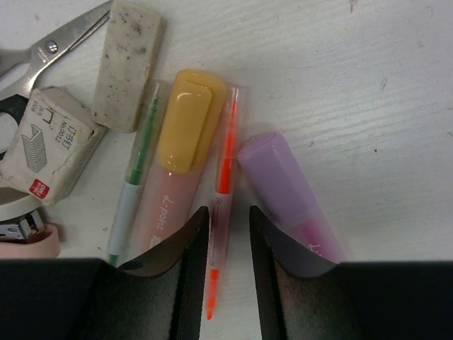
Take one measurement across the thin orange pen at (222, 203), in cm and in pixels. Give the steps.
True span ≈ 1.0 cm
Opposite edges: (212, 202), (231, 204)
Span in pixels = sqrt((231 - 212)^2 + (204 - 202)^2) = 19 px
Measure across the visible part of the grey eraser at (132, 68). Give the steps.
True span ≈ 2.2 cm
Opposite edges: (101, 61), (151, 73)
Span in pixels = sqrt((151 - 101)^2 + (73 - 61)^2) = 51 px
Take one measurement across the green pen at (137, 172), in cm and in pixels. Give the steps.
True span ≈ 1.1 cm
Opposite edges: (127, 170), (146, 175)
Span in pixels = sqrt((146 - 127)^2 + (175 - 170)^2) = 20 px
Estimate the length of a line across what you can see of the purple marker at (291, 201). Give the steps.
True span ≈ 2.2 cm
Opposite edges: (271, 213), (312, 191)
Span in pixels = sqrt((312 - 271)^2 + (213 - 191)^2) = 47 px
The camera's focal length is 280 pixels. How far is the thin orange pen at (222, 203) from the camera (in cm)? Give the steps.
Distance = focal length * true span / span in pixels = 280 * 1.0 / 19 = 14.7 cm
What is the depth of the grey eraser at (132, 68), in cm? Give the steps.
Distance = focal length * true span / span in pixels = 280 * 2.2 / 51 = 12.1 cm
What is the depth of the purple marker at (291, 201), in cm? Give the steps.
Distance = focal length * true span / span in pixels = 280 * 2.2 / 47 = 13.1 cm
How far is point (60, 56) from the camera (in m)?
0.127
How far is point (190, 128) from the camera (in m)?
0.122
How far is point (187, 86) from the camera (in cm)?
11.7
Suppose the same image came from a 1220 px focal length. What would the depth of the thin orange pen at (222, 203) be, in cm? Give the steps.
Distance = focal length * true span / span in pixels = 1220 * 1.0 / 19 = 64.2 cm
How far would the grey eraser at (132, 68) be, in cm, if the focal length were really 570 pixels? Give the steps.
Distance = focal length * true span / span in pixels = 570 * 2.2 / 51 = 24.6 cm
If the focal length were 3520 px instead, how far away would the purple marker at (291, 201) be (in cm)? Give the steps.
Distance = focal length * true span / span in pixels = 3520 * 2.2 / 47 = 164.8 cm
